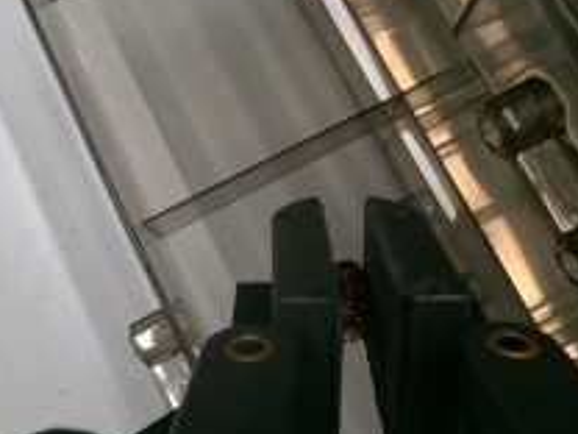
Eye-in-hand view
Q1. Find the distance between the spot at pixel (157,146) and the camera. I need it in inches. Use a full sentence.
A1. Seen from the camera, the spot at pixel (157,146) lies at a depth of 7.4 inches.

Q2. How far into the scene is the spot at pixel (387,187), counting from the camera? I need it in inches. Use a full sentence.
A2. The distance between the camera and the spot at pixel (387,187) comes out to 7.3 inches.

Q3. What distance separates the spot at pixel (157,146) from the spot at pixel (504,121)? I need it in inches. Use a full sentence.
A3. The real-world distance between the spot at pixel (157,146) and the spot at pixel (504,121) is approximately 4.6 inches.

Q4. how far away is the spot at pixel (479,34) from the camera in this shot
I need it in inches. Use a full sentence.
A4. The camera sees the spot at pixel (479,34) at a depth of 4.4 inches.

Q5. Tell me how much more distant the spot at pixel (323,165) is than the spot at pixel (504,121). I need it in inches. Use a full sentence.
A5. How much farther the spot at pixel (323,165) is than the spot at pixel (504,121) from the camera: 3.5 inches.

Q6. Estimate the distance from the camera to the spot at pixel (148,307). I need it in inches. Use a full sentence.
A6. The range from the camera to the spot at pixel (148,307) is 6.9 inches.

